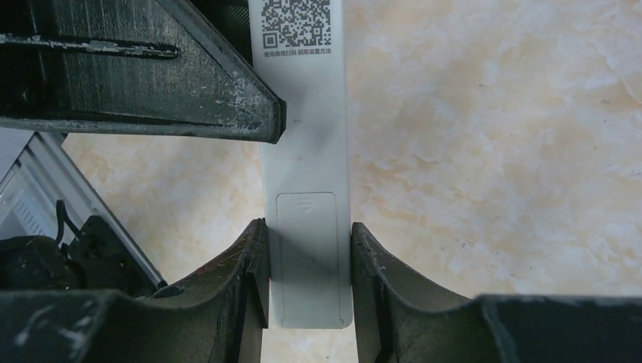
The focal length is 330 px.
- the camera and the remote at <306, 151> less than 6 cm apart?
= No
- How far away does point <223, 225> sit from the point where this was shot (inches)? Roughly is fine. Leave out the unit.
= 15
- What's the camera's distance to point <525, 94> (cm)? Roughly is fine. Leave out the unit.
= 30
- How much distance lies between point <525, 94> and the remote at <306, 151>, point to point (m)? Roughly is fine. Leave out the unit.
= 0.27
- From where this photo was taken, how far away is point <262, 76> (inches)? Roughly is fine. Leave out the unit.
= 5
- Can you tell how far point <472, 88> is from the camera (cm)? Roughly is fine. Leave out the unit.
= 32
